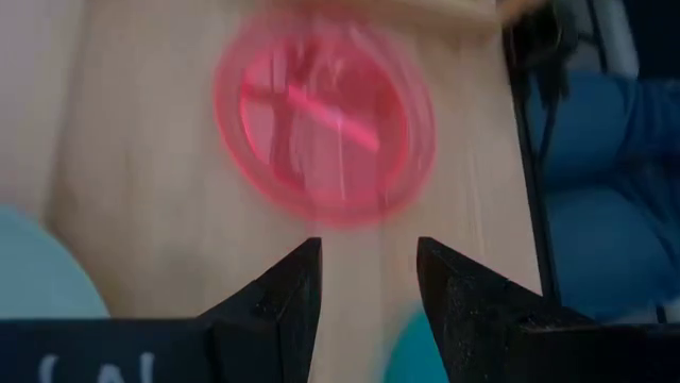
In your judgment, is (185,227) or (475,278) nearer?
(475,278)

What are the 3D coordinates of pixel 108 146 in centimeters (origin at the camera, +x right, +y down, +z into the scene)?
(-13.0, -2.7, 19.0)

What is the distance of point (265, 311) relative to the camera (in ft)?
0.203

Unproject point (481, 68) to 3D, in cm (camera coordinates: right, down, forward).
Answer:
(13.7, -12.4, 33.5)

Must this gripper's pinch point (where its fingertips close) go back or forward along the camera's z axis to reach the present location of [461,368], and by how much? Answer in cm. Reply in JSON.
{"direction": "back", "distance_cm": 3.3}

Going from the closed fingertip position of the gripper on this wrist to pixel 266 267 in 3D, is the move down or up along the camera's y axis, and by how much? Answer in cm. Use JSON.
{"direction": "down", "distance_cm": 2.5}

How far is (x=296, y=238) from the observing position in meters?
0.222

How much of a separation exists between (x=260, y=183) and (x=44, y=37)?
0.142m

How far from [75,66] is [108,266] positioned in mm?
114

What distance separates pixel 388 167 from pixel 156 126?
0.158 metres

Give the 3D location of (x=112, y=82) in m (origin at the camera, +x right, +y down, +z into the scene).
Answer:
(-0.133, -0.065, 0.198)

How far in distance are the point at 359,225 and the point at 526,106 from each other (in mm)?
198

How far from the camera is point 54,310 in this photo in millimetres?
155

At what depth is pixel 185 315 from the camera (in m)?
0.187

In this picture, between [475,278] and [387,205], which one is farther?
[387,205]

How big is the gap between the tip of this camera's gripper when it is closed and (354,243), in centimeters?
12.9

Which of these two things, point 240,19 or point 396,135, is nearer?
point 240,19

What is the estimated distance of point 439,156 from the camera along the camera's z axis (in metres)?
0.287

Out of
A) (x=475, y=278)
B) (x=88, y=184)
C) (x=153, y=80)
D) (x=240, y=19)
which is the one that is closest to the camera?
(x=475, y=278)

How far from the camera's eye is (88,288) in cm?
15.3

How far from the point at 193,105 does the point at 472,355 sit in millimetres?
207

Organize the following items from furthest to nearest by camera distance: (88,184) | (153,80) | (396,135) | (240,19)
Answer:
(396,135) → (240,19) → (153,80) → (88,184)

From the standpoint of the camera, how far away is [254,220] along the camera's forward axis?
213 mm

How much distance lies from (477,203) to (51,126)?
11.62 inches

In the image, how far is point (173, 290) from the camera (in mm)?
187

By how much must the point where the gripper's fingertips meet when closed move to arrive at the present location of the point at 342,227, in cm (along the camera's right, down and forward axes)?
(-1.0, 0.3, 12.7)

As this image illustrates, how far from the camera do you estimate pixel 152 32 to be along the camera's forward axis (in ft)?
0.700
